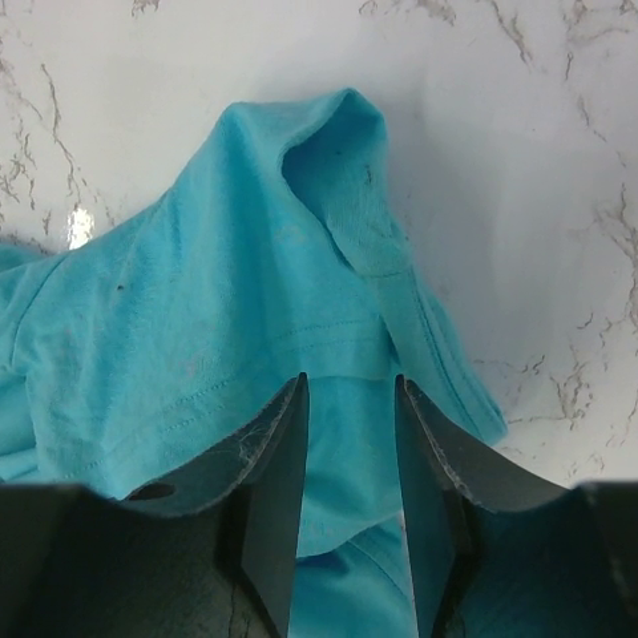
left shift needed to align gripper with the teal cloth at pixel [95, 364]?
Yes.
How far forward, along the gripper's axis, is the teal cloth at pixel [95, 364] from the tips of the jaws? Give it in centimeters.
3.3
